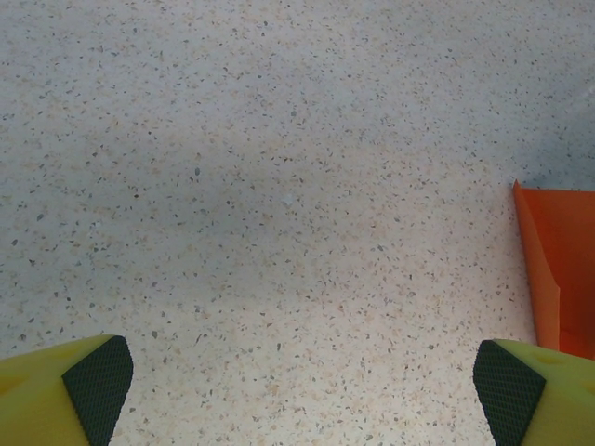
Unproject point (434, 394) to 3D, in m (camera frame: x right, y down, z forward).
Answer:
(0.090, 0.112, 0.234)

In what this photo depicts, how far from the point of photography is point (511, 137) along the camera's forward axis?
12.44 inches

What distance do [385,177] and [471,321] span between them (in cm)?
12.1

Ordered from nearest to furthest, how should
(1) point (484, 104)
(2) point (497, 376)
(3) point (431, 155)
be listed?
(2) point (497, 376) → (3) point (431, 155) → (1) point (484, 104)

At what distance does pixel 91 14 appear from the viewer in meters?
0.259

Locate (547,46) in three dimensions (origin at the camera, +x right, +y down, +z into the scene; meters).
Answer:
(0.254, -0.178, 0.364)

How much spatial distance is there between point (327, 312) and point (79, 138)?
0.195 meters

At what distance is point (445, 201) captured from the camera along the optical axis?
280mm

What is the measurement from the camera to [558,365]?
0.072m

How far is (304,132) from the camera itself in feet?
0.884

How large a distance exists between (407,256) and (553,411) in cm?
19.7

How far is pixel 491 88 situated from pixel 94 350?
1.199 feet

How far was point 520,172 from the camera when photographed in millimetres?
306

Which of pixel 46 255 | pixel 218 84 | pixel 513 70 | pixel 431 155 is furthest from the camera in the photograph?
pixel 513 70

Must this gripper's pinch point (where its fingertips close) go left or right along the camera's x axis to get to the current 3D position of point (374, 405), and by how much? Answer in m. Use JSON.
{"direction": "right", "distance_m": 0.047}

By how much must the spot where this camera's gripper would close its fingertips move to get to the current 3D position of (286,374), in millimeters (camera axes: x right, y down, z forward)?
(-8, 58, 125)

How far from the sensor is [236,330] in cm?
21.9

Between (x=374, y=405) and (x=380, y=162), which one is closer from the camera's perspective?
(x=374, y=405)

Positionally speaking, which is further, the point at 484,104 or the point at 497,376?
the point at 484,104

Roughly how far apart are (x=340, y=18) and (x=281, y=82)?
91mm

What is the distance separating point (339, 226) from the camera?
0.254m

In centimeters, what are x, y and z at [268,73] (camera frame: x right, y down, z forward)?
(-2.2, -11.4, 27.7)

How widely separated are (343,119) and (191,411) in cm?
22.3

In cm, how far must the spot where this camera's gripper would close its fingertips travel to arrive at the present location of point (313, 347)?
14.0

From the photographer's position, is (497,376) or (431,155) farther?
(431,155)

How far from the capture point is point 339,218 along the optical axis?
256mm

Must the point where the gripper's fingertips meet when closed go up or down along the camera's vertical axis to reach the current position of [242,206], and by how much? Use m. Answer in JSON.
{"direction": "up", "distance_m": 0.045}
